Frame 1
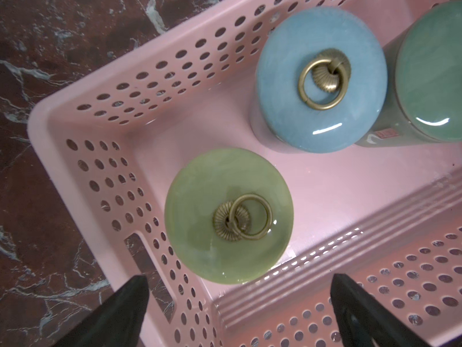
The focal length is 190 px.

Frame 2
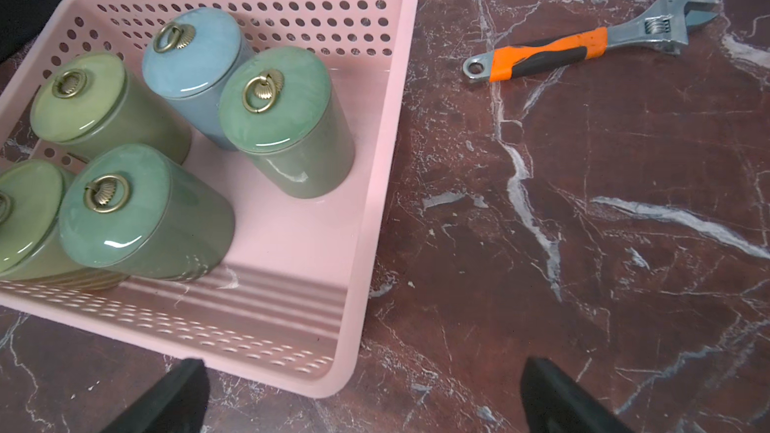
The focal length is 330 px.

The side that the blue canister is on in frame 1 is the right.
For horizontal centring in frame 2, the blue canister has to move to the right.
